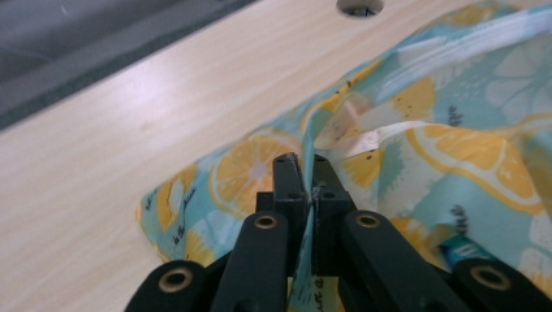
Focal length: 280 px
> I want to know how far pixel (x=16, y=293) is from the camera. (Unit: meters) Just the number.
0.18
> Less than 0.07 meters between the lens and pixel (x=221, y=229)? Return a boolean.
False
